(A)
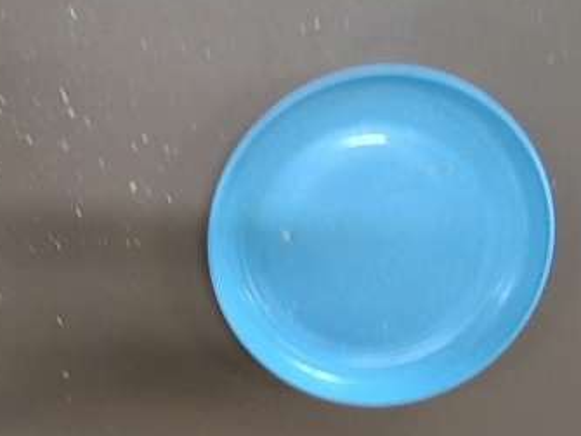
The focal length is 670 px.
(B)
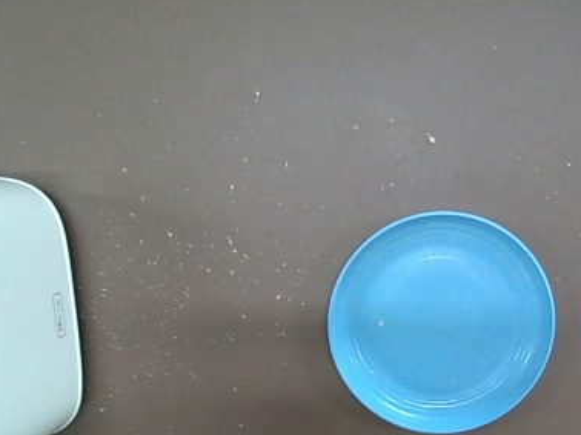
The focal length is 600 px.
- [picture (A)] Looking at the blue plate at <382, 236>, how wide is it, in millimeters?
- 198 mm or so.
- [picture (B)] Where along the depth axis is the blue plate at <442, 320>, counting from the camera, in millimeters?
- Depth: 537 mm.
